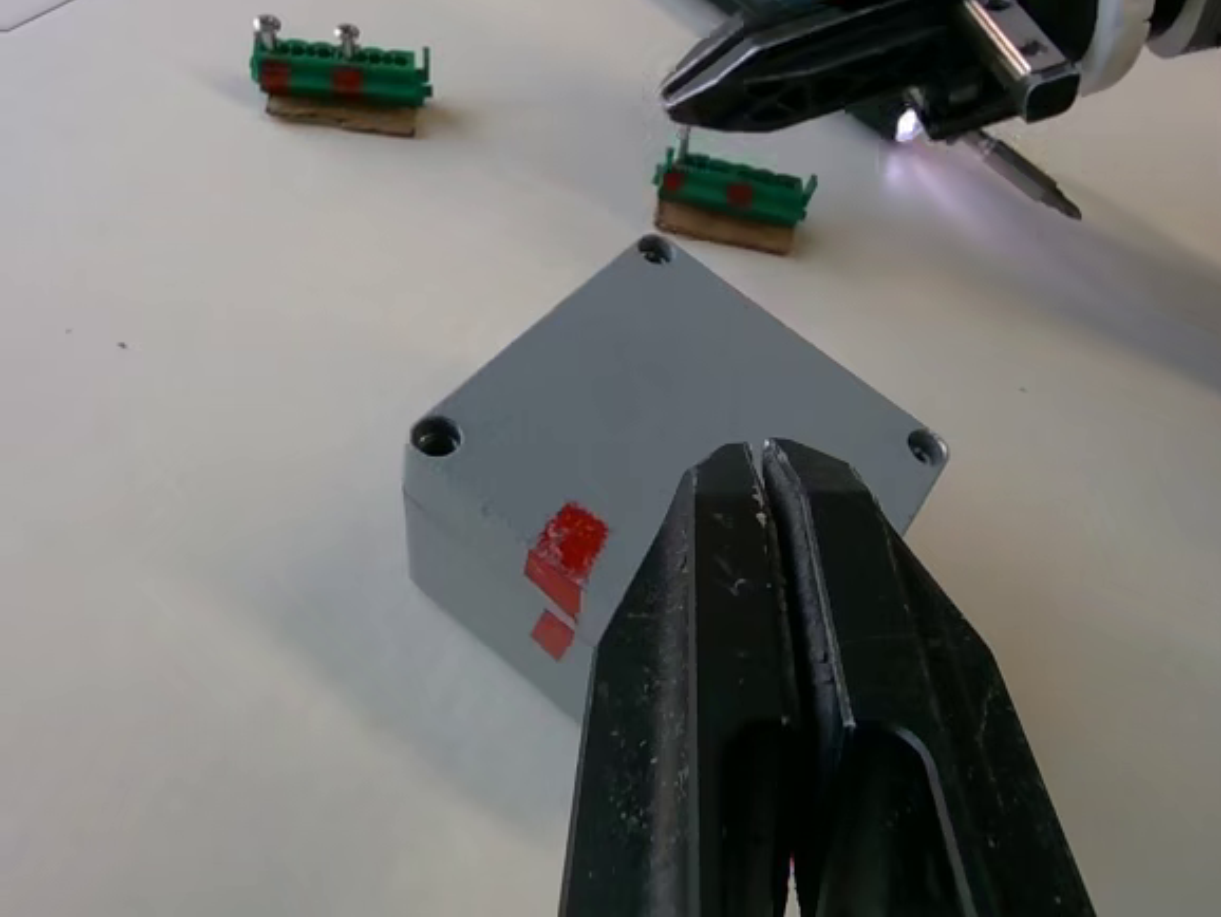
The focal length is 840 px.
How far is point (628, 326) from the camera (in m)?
0.15
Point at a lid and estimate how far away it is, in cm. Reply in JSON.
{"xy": [698, 381], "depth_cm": 15.1}
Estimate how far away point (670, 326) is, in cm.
15.6
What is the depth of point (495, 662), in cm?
17.9
